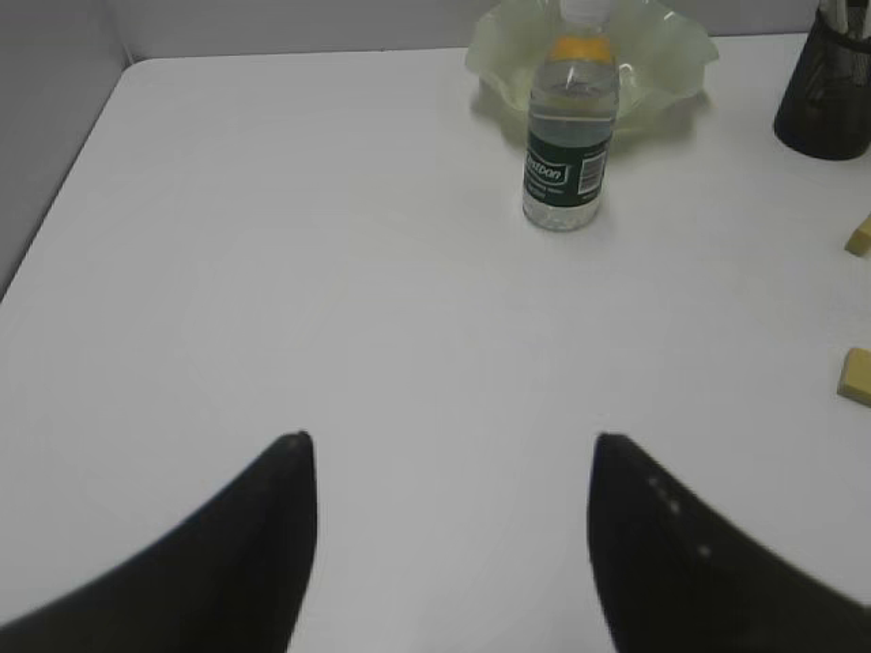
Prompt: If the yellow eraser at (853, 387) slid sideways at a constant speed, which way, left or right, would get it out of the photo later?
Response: left

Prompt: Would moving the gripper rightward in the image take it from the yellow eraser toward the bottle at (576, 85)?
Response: no

